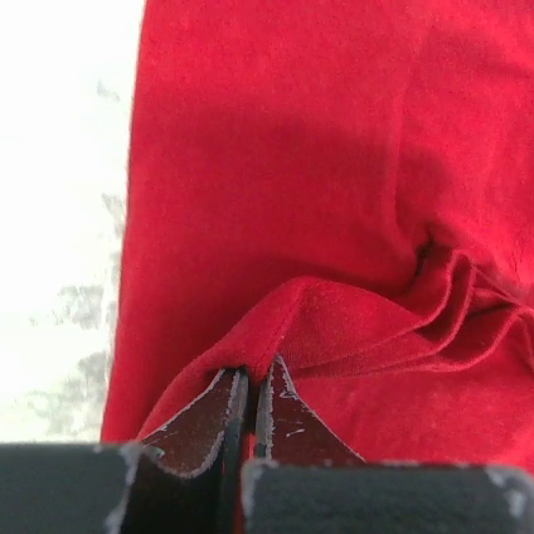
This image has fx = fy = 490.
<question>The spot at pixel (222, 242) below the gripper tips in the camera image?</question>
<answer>no</answer>
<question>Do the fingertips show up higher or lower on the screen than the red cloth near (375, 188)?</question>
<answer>lower</answer>
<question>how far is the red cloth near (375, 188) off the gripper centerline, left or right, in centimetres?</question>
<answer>4.3 centimetres right</answer>
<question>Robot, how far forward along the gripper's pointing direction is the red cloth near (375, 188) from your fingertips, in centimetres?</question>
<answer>8.1 centimetres</answer>
